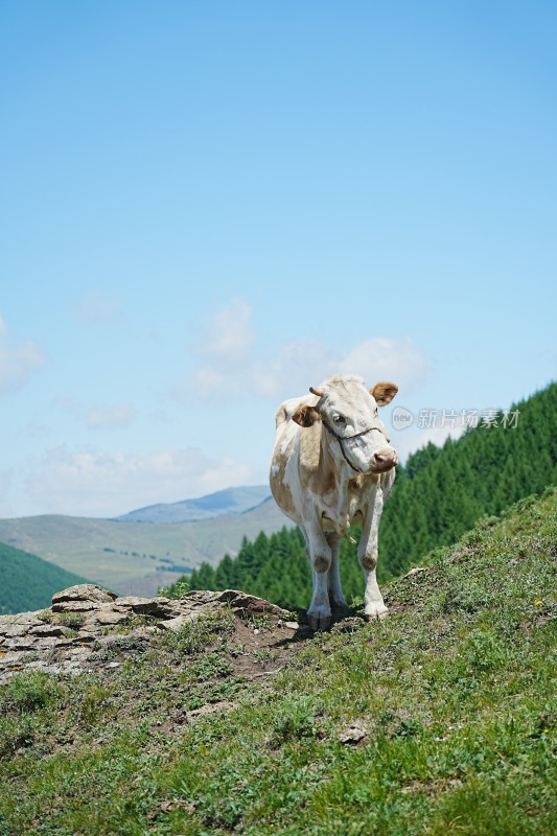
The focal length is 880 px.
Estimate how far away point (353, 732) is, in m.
9.250
